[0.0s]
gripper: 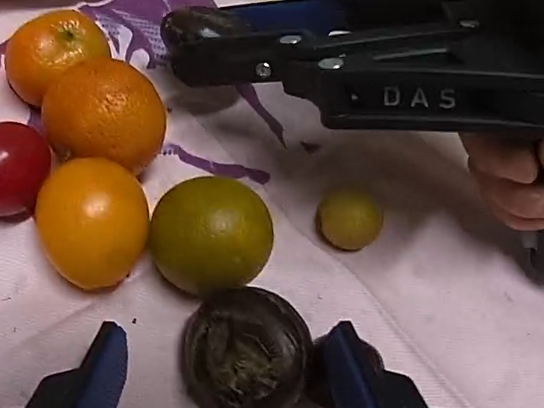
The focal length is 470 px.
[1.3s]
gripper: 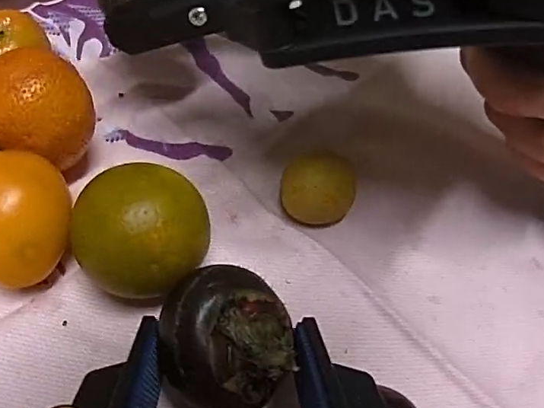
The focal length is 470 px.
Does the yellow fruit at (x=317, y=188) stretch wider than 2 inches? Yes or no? No
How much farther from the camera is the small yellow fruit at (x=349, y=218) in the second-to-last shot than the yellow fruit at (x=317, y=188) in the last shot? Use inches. 1.0 inches
